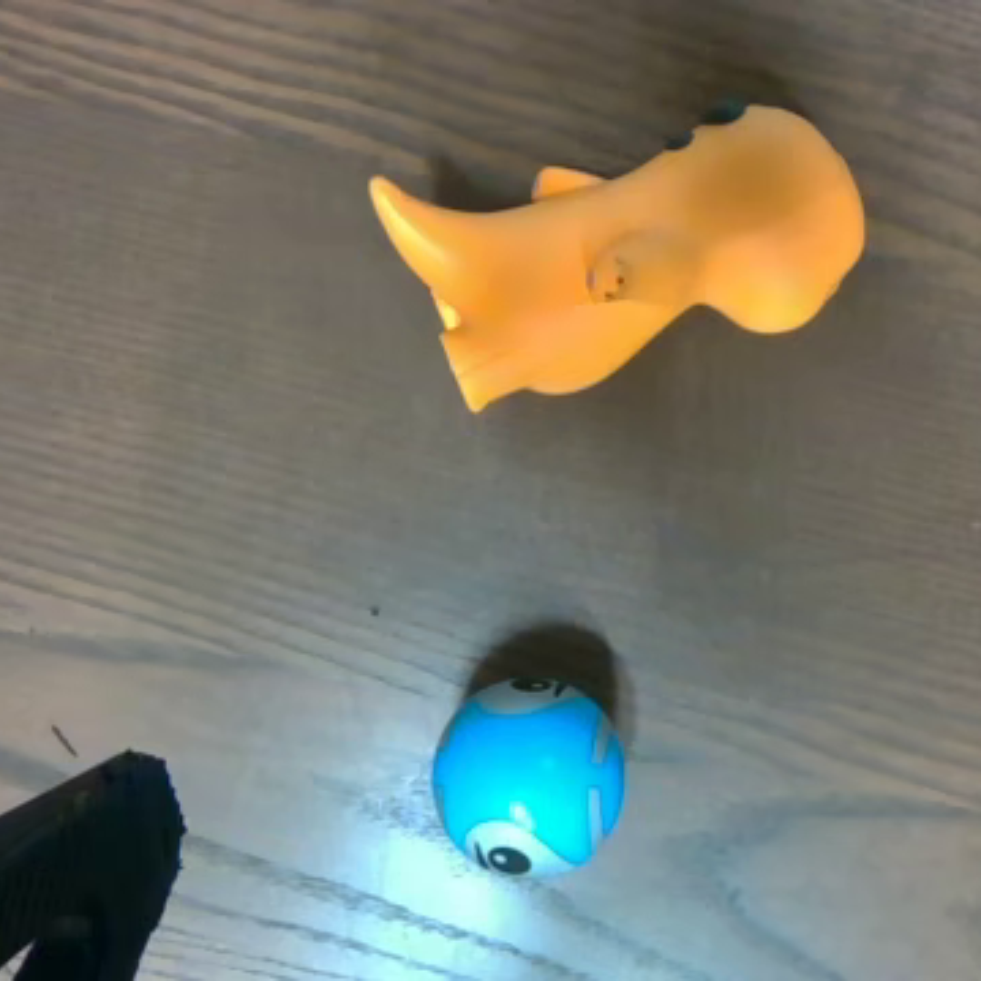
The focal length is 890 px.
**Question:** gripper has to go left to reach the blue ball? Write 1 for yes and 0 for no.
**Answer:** 1

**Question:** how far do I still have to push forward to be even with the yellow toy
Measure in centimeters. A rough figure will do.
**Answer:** 18cm

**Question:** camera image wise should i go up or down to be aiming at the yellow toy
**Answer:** Up

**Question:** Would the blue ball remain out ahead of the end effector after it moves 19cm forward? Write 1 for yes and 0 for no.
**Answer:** 0

